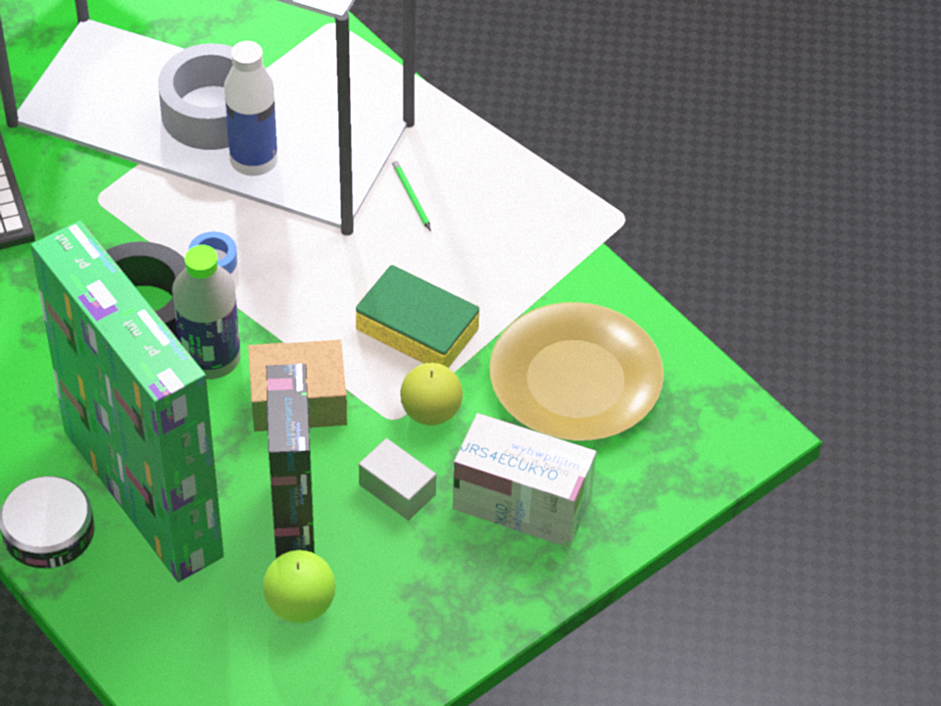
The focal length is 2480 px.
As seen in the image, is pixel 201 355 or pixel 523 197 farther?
pixel 523 197

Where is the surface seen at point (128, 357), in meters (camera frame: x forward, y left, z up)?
(2.074, 0.286, -0.004)

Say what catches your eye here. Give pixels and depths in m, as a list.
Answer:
- bottle [207,313]: 2.329 m

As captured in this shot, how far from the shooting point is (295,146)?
8.496ft

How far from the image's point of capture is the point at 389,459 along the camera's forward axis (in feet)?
7.586

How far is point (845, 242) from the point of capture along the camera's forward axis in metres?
3.349

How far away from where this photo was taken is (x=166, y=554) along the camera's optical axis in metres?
2.253

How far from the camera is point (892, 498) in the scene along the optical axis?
121.75 inches

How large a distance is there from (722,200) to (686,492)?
111.3cm

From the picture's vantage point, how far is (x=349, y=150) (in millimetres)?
2426

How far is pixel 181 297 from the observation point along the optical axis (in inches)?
91.72

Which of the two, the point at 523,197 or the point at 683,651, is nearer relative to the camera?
the point at 523,197

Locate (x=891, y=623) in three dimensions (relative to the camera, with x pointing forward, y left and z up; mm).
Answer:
(2981, -506, -325)

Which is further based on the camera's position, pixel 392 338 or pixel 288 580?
pixel 392 338

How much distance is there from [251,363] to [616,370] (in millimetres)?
357

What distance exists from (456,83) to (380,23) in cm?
16.2

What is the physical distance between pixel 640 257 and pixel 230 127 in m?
0.938

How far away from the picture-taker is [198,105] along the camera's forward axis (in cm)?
262.2
